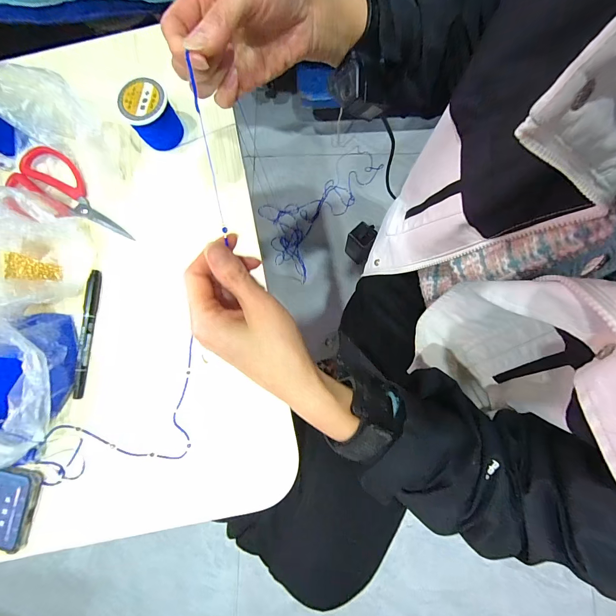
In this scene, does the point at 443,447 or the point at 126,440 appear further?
the point at 126,440

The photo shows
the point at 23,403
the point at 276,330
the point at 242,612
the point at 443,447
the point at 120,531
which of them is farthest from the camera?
the point at 242,612

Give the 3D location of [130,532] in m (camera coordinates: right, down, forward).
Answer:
(-0.177, 0.225, 0.322)

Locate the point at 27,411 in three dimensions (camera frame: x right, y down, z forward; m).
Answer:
(-0.252, 0.093, 0.289)

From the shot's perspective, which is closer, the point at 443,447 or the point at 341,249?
the point at 443,447

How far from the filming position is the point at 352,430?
21.8 cm

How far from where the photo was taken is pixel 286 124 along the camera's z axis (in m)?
0.92

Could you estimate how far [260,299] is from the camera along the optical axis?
0.682 feet

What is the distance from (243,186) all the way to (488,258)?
0.884 feet

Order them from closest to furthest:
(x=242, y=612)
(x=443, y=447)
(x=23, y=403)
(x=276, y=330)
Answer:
(x=276, y=330) → (x=443, y=447) → (x=23, y=403) → (x=242, y=612)

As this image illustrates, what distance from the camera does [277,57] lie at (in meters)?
0.26

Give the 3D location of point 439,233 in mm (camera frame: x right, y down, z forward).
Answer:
(126, -71, 307)

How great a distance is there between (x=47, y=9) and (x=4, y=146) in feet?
1.38

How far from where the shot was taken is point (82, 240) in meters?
0.37

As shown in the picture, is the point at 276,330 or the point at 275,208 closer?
the point at 276,330

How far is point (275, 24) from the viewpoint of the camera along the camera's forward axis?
229 millimetres

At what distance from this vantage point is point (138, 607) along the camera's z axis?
0.74 metres

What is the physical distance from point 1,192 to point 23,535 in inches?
13.56

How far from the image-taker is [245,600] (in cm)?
74.1

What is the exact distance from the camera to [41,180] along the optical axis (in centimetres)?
37.9

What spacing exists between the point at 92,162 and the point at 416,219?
1.254ft

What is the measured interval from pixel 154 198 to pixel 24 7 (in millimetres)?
555

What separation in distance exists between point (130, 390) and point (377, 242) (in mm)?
356
